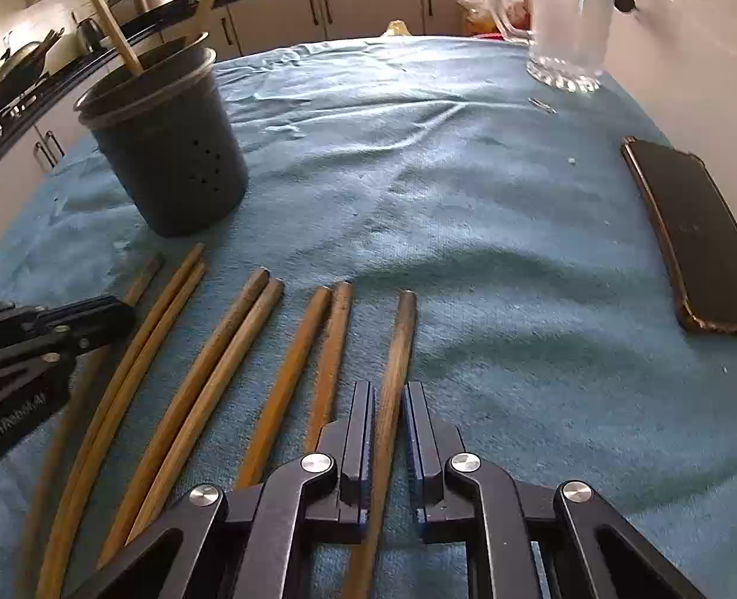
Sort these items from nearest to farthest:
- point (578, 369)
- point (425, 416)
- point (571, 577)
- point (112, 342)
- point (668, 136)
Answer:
point (571, 577) → point (425, 416) → point (578, 369) → point (112, 342) → point (668, 136)

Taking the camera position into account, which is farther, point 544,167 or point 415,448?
point 544,167

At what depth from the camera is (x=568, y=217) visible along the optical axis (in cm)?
17.1

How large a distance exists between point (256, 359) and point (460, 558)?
0.110 m

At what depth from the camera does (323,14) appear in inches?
40.42

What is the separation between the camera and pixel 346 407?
0.130 meters

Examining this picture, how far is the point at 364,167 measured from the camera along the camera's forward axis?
21.0cm

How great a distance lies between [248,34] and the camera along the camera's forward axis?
3.605 ft

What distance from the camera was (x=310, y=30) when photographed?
1.088 metres

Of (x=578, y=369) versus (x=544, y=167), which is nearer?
(x=578, y=369)

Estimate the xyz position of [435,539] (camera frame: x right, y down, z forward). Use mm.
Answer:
(14, 53, 67)

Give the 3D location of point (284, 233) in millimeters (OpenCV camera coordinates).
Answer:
(-45, -35, 187)

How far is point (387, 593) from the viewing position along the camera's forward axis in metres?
0.090

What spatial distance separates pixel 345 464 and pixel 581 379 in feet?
0.326

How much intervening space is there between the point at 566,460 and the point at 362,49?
437 mm

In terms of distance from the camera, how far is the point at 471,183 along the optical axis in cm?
19.2

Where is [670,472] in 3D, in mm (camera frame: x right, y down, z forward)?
(117, 68, 92)

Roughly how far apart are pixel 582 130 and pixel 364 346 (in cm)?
23.3

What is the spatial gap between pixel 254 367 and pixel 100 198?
0.813 ft

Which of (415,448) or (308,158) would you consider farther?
(308,158)

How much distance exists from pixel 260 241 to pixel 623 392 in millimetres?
187

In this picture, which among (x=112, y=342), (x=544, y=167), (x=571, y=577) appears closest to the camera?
(x=571, y=577)

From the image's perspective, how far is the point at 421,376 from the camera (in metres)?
0.134
